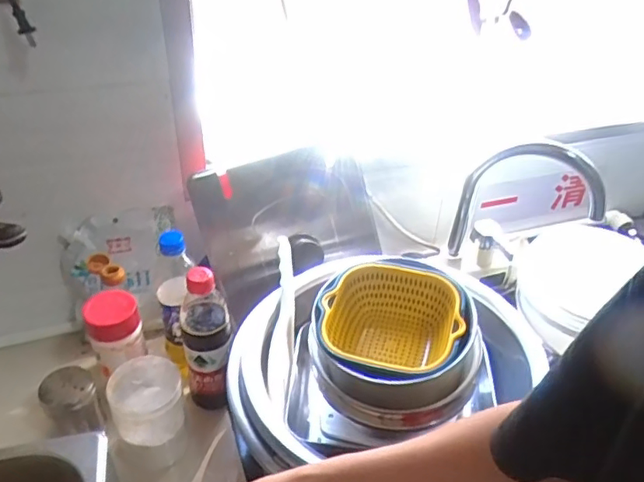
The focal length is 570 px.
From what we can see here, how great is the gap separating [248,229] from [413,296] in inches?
11.31

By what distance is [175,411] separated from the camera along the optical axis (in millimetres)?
680

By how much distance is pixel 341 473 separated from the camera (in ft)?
1.41

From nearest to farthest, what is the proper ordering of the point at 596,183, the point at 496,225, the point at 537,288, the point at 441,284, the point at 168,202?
the point at 441,284, the point at 596,183, the point at 168,202, the point at 537,288, the point at 496,225

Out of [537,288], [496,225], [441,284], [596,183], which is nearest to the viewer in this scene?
[441,284]

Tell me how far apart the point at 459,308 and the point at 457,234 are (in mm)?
369

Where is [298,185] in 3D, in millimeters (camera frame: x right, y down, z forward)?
(-35, -83, 859)

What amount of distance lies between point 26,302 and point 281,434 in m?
0.50

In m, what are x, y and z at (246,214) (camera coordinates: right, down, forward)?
(-0.109, -0.038, 0.834)

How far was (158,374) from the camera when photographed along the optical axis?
712mm

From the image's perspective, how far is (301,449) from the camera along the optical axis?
1.903ft

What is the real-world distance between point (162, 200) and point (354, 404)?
426mm

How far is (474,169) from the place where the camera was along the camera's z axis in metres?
0.84

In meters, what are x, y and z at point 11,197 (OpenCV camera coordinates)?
(-0.417, -0.058, 0.772)

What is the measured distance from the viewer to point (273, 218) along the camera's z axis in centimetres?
87.7

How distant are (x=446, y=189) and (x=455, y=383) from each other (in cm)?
36.7

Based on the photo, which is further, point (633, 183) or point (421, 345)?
point (633, 183)

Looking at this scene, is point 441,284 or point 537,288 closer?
point 441,284

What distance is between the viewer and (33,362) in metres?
0.89

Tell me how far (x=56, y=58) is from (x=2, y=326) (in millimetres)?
417

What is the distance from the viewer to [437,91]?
55.7 cm

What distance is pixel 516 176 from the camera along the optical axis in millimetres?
969

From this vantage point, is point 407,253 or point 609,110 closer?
point 609,110
